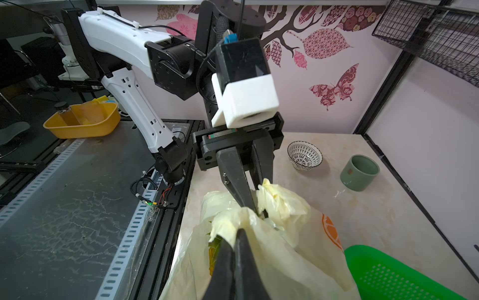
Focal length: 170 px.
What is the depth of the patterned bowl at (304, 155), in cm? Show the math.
True size ≈ 10.2 cm
Edges: (298, 141), (311, 168)
Size in the image = sqrt((311 - 298)^2 + (168 - 141)^2) = 30 px
Depth = focal length * true size / size in the image = 170 * 10.2 / 30 = 57.8 cm
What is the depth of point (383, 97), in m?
0.650
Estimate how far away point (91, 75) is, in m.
0.362
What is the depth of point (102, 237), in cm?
43.1
